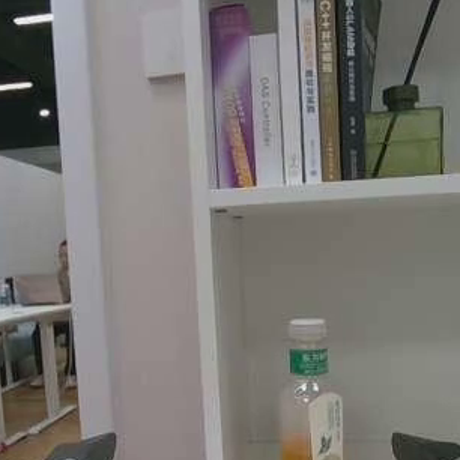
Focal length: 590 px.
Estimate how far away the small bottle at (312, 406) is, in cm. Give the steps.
Actual span: about 6.6 cm
Opposite edges: (280, 407), (341, 406)
Span in the image = sqrt((341 - 280)^2 + (407 - 406)^2) = 61 px
Distance from the camera = focal length * actual span / span in the image = 590 * 6.6 / 61 = 63.8 cm
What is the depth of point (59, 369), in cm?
461.6
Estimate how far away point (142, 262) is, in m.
0.882
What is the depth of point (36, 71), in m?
6.320
